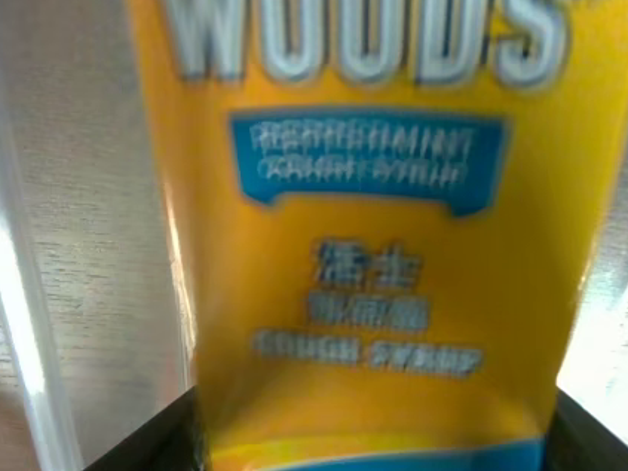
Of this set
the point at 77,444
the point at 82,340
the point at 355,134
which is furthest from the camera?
the point at 77,444

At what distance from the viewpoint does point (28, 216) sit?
0.175m

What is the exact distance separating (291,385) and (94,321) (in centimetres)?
14.6

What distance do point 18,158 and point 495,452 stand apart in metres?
0.168

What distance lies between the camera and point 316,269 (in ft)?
0.201

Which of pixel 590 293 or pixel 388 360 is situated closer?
pixel 388 360

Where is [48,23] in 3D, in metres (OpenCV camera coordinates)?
(-0.077, -0.062, 0.145)

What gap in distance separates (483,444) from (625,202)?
0.103m

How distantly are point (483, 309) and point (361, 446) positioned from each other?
0.089 ft

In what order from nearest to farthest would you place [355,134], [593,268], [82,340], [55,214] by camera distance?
1. [355,134]
2. [593,268]
3. [55,214]
4. [82,340]

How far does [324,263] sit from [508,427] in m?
0.037

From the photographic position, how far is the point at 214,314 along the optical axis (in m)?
0.067

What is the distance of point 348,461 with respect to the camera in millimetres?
71

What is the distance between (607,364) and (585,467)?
4.49 inches

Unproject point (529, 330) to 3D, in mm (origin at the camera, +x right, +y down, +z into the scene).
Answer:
(29, 13, 63)

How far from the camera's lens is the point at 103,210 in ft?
0.554

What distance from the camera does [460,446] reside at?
0.068 meters

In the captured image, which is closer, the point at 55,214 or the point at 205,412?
the point at 205,412

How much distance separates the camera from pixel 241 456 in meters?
0.074

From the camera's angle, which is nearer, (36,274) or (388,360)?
(388,360)

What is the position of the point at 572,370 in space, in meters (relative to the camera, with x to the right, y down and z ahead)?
(0.091, 0.048, 0.163)

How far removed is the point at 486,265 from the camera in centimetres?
6.0

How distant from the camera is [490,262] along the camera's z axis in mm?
60
